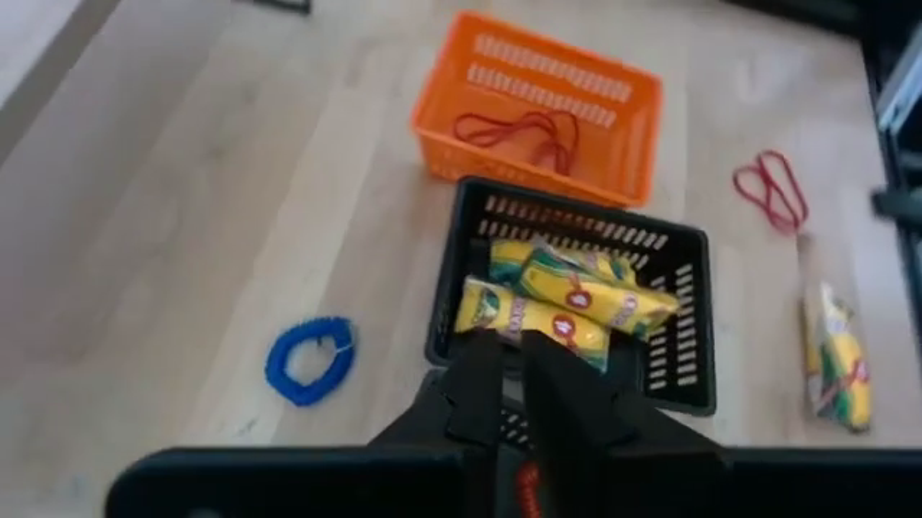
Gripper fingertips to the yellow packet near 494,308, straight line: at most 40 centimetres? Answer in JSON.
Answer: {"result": true}
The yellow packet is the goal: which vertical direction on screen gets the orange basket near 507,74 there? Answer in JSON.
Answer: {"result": "down"}
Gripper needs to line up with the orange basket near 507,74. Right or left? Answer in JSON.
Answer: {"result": "right"}
